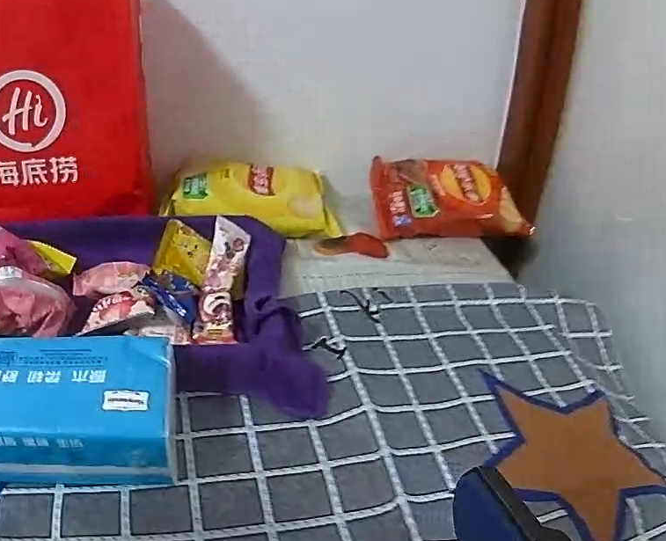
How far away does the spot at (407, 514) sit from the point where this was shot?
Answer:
12.2 in
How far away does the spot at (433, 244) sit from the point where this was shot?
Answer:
24.4 in
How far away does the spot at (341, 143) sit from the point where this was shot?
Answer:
26.0 in
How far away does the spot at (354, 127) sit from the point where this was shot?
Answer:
25.6 in
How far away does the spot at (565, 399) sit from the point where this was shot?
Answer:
16.4 in
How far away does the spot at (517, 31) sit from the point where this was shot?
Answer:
24.6 in
